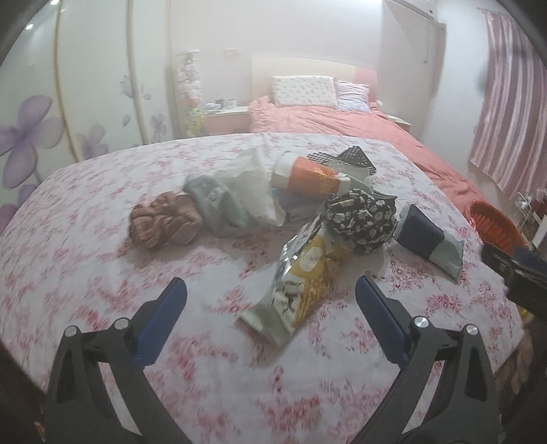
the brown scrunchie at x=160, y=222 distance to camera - 20.1 cm.
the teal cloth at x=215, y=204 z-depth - 22.3 cm.
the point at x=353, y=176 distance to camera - 28.9 cm.
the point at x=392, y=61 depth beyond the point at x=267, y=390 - 161.0 cm.
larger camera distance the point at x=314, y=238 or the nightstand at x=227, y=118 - The nightstand at x=227, y=118.
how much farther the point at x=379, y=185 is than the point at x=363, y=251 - 11.7 cm.
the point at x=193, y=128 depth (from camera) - 196.2 cm.
